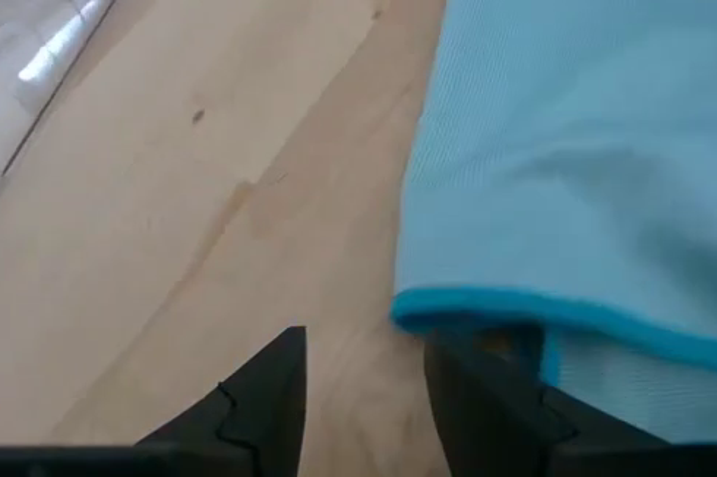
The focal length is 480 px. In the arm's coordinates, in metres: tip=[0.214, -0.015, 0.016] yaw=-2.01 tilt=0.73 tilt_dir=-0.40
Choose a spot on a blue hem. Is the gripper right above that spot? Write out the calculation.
Blue hem: at (435, 308)
Where the gripper would land: (363, 376)
Offset right in the image ≈ 0.020 m
Offset up in the image ≈ 0.016 m
Image right, in the arm's axes = (cos(yaw), sin(yaw)) = (cos(-2.01), sin(-2.01)) = (-0.425, -0.905)
Image up, in the arm's axes = (-sin(yaw), cos(yaw)) = (0.905, -0.425)
Move = offset right × image right + offset up × image up = 0.020 × (-0.425, -0.905) + 0.016 × (0.905, -0.425) = (0.006, -0.025) m
Goal = tip + move = (0.214, -0.015) + (0.006, -0.025) = (0.220, -0.040) m
Length of the move = √(0.006² + (-0.025)²) = 0.026 m
Lined up (within 0.02 m)? 0.026 ≥ 0.02, so no
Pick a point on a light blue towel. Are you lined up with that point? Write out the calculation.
Light blue towel: at (594, 195)
Where the gripper would land: (363, 376)
Offset right in the image ≈ 0.073 m
Offset up in the image ≈ 0.051 m
Image right, in the arm's axes = (cos(yaw), sin(yaw)) = (cos(-2.01), sin(-2.01)) = (-0.425, -0.905)
Image up, in the arm's axes = (-sin(yaw), cos(yaw)) = (0.905, -0.425)
Move = offset right × image right + offset up × image up = 0.073 × (-0.425, -0.905) + 0.051 × (0.905, -0.425) = (0.015, -0.088) m
Goal = tip + move = (0.214, -0.015) + (0.015, -0.088) = (0.229, -0.103) m
Length of the move = √(0.015² + (-0.088)²) = 0.089 m
Lined up (within 0.02 m)? 0.089 ≥ 0.02, so no
